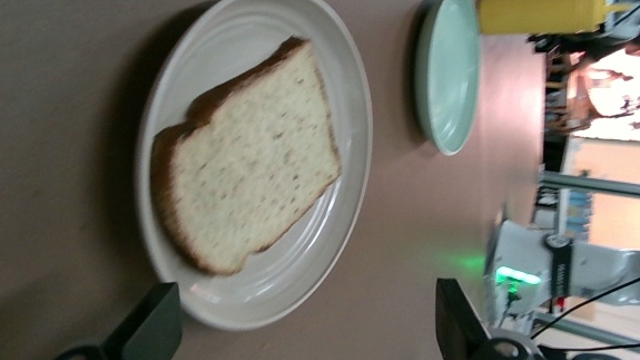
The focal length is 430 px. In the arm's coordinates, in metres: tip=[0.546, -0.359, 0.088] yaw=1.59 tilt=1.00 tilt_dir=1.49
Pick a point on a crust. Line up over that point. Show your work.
Crust: pixel (205, 105)
Spot straight below the gripper: (181, 243)
Offset right in the image: about 0.024 m
Offset up in the image: about 0.064 m
Image right, in the arm's axes = (cos(yaw), sin(yaw)) = (cos(1.59), sin(1.59)) = (-0.019, 1.000)
Image up, in the arm's axes = (-sin(yaw), cos(yaw)) = (-1.000, -0.019)
Move = offset right * image right + offset up * image up = 0.024 * (-0.019, 1.000) + 0.064 * (-1.000, -0.019) = (-0.064, 0.023) m
Target = tip + move = (0.546, -0.359) + (-0.064, 0.023) = (0.482, -0.336) m
Length of the move = sqrt((-0.064)^2 + 0.023^2) = 0.068 m
Lined up to begin with (within 0.02 m)? 0.068 >= 0.02, so no
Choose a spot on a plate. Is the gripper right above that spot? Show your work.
Plate: pixel (242, 29)
Spot straight below the gripper: (181, 243)
Offset right in the image: about 0.053 m
Offset up in the image: about 0.102 m
Image right, in the arm's axes = (cos(yaw), sin(yaw)) = (cos(1.59), sin(1.59)) = (-0.019, 1.000)
Image up, in the arm's axes = (-sin(yaw), cos(yaw)) = (-1.000, -0.019)
Move = offset right * image right + offset up * image up = 0.053 * (-0.019, 1.000) + 0.102 * (-1.000, -0.019) = (-0.103, 0.051) m
Target = tip + move = (0.546, -0.359) + (-0.103, 0.051) = (0.443, -0.308) m
Length of the move = sqrt((-0.103)^2 + 0.051^2) = 0.115 m
Lined up (within 0.02 m)? 0.115 >= 0.02, so no
